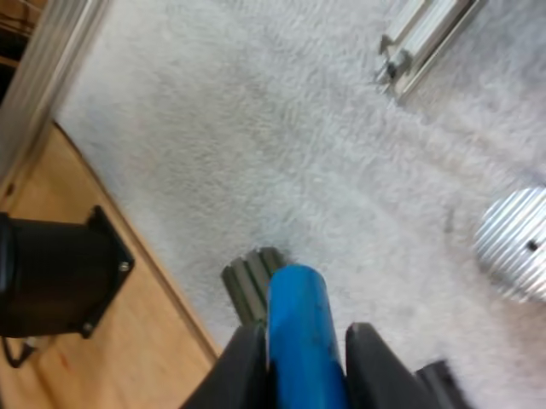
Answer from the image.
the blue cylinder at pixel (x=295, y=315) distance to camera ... 12 centimeters
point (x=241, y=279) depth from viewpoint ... 31 centimeters
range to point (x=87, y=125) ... 50 centimeters
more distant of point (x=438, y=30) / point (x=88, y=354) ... point (x=88, y=354)
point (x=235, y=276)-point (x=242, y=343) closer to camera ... point (x=242, y=343)
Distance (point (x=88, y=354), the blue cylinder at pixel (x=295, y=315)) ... 40 centimeters
